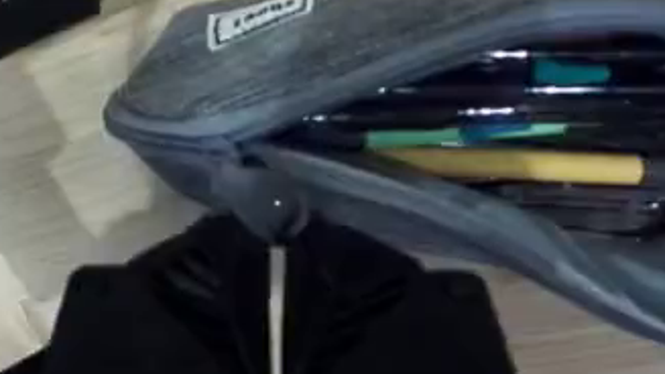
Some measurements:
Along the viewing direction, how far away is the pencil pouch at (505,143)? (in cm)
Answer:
25.5 centimeters
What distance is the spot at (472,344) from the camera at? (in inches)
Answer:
4.8 inches
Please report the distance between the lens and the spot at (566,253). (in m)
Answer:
0.212 meters
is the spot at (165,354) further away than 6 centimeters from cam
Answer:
Yes
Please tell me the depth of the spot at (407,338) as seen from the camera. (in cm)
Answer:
12.2 centimeters
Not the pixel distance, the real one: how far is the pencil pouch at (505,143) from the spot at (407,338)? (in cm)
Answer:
14.6 centimeters
